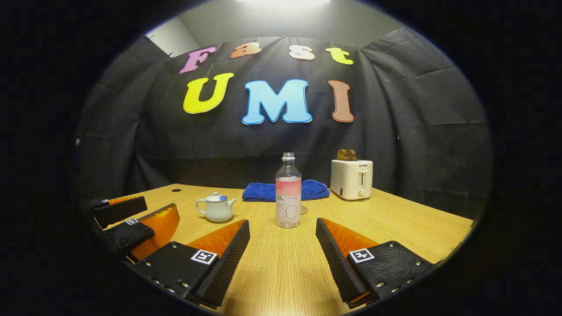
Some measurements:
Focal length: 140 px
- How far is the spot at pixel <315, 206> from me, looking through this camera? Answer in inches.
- 17.9 in
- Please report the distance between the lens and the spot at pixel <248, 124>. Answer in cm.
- 68.2 cm
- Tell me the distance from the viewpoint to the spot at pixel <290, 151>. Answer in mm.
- 697 mm
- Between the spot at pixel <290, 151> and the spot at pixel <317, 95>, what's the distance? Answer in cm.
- 41.3 cm
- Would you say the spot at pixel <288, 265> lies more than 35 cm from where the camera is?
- No
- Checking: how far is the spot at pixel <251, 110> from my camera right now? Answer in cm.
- 68.0 cm
